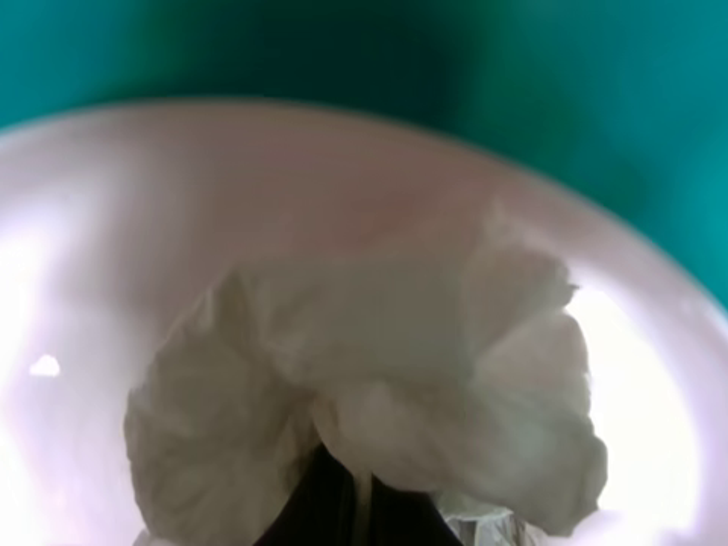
3D distance between the spot at pixel (122, 166) and the spot at pixel (182, 72) = 20 mm
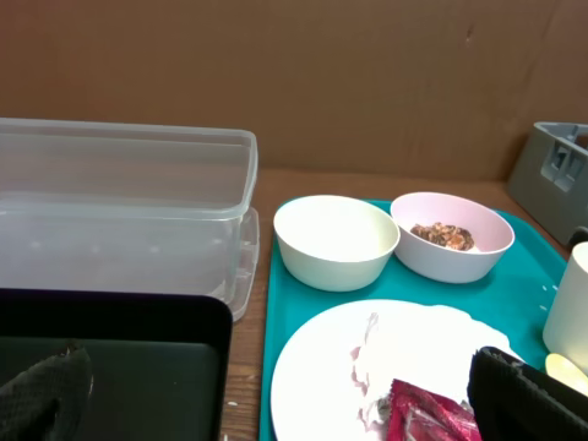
3D distance between the spot at pixel (475, 214) and the spot at pixel (426, 245) = 106 mm
